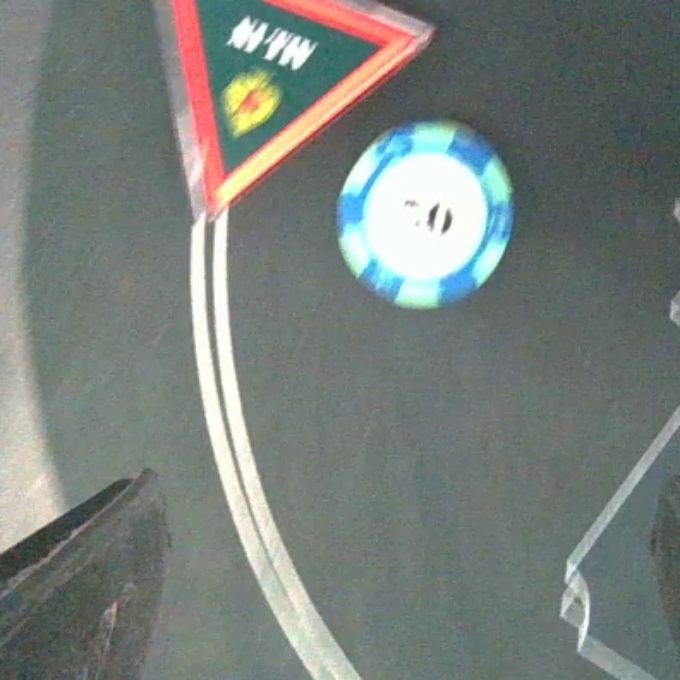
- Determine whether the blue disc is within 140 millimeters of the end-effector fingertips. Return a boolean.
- True
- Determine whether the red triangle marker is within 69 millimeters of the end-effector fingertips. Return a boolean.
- False
